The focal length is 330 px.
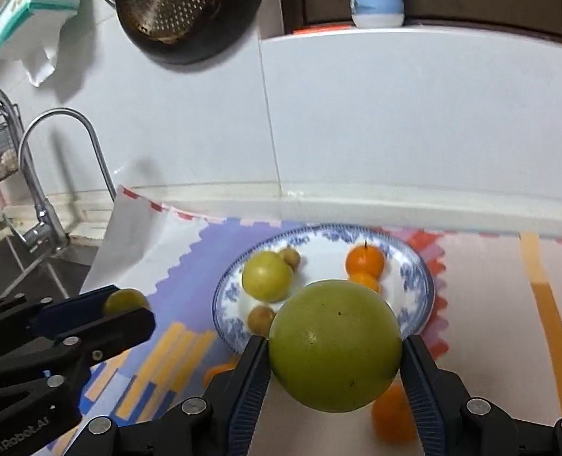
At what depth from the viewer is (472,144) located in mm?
316

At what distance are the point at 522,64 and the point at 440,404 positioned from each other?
0.347 meters

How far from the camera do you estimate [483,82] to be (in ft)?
0.908

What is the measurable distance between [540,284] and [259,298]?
296mm

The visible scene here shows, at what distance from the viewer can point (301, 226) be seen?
432mm

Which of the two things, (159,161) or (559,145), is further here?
(159,161)

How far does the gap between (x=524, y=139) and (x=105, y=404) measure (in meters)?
0.506

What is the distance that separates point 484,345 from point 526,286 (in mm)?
100

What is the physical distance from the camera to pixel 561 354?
0.196 metres

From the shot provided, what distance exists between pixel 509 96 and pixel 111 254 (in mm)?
530

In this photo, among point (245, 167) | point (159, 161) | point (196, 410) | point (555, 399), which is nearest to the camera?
point (196, 410)

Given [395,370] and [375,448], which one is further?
[375,448]

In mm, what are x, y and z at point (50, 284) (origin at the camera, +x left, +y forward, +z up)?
(424, 495, -90)

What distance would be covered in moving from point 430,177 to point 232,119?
256 mm

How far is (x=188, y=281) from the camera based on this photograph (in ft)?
1.273

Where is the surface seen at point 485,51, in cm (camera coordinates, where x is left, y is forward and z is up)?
(-19.7, 25.9, 18.7)

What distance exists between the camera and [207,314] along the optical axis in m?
0.334

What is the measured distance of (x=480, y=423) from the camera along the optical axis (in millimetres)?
56

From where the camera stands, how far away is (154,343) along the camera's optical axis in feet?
1.016

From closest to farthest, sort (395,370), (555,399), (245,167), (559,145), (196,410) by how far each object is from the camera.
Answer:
(196,410)
(395,370)
(555,399)
(559,145)
(245,167)

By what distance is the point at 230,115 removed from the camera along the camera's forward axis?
412mm

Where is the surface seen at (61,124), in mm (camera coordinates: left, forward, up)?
(451, 546, 211)

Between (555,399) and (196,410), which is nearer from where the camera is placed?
(196,410)
